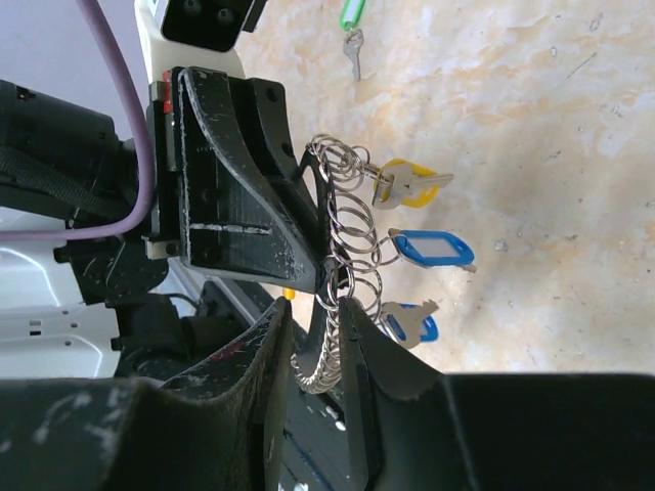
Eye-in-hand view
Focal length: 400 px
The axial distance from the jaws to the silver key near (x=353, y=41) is 0.330 meters.
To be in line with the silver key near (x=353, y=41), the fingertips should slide 0.031 meters right.
